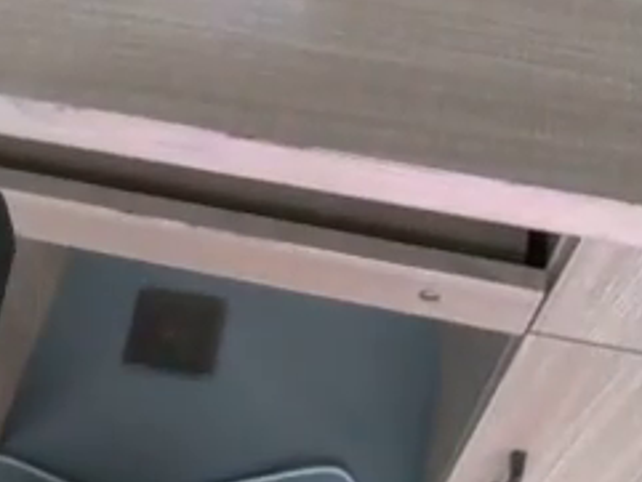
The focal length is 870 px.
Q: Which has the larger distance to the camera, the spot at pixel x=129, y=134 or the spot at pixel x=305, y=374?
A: spot at pixel x=305, y=374
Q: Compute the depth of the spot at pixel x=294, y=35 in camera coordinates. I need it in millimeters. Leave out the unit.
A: 398
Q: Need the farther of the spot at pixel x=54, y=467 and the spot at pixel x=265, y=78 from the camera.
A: spot at pixel x=54, y=467
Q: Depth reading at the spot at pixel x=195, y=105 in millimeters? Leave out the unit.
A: 371
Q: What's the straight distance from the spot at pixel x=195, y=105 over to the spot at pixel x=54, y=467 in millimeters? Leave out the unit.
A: 724
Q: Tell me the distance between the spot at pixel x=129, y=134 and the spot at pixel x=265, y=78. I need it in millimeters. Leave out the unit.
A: 64
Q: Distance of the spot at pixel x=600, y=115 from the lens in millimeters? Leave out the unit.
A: 392
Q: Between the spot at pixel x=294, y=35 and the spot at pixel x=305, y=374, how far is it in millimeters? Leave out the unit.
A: 706
